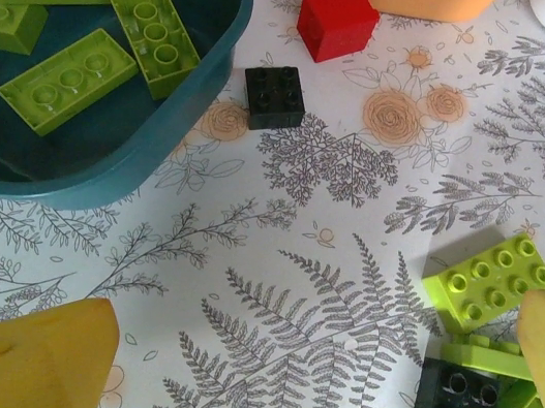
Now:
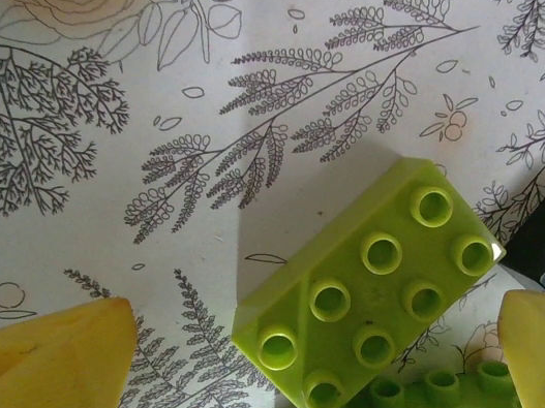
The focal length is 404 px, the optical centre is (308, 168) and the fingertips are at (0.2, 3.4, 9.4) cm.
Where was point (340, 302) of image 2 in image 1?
[486, 273]
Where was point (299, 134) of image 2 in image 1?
[463, 213]
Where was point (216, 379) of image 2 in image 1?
[404, 312]
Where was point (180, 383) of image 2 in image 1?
[386, 308]
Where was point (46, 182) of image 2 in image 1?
[357, 194]
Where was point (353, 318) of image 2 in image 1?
[489, 283]
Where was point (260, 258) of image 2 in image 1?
[436, 260]
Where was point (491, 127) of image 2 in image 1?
out of view
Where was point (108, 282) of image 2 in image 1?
[369, 245]
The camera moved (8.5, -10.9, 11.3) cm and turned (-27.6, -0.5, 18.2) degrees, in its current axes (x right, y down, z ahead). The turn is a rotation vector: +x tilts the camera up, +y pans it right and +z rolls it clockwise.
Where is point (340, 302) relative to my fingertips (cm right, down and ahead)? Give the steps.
In image 1: (486, 273)
Lens distortion: small
Corrected for the turn = (486, 273) rotated by (27.6, 0.5, -18.2) degrees = (488, 14)
Shift in y = 14 - 302 = -288 px
Pixels from centre = 14 - 168 = -154 px
Depth = (focal length × move down - pixels from centre × move ahead) / shift = (404 × (-10.9) - (-154) × 11.3) / (-288) = (-4403.6 - (-1740.2)) / (-288) = -2663.4 / (-288) = 9.2 cm
Right of the camera = (x - centre x) × depth / focal length = (340 - 308) × 9.2 / 404 = 0.7 cm
Down from the camera = (y - centre y) × depth / focal length = (302 - 168) × 9.2 / 404 = 3.1 cm
From the fingertips = (right, down, depth) - fingertips = (0.7, 3.1, 9.2) - (0.2, 3.4, 9.4) = (0.5, -0.3, -0.2) cm
Would the fingertips close on that exact spot? yes
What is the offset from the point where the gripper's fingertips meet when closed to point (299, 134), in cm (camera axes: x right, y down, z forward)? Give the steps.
In image 1: (463, 213)
Lens distortion: small
Corrected for the turn = (463, 213) rotated by (27.6, 0.5, -18.2) degrees = (456, -45)
Shift in y = -45 - 134 = -179 px
Pixels from centre = -45 - 168 = -213 px
Depth = (focal length × move down - pixels from centre × move ahead) / shift = (404 × (-10.9) - (-213) × 11.3) / (-179) = (-4403.6 - (-2406.9)) / (-179) = -1996.7 / (-179) = 11.2 cm
Right of the camera = (x - centre x) × depth / focal length = (299 - 308) × 11.2 / 404 = -0.2 cm
Down from the camera = (y - centre y) × depth / focal length = (134 - 168) × 11.2 / 404 = -0.9 cm
From the fingertips = (right, down, depth) - fingertips = (-0.2, -0.9, 11.2) - (0.2, 3.4, 9.4) = (-0.4, -4.3, 1.8) cm
Would the fingertips close on that exact spot? no
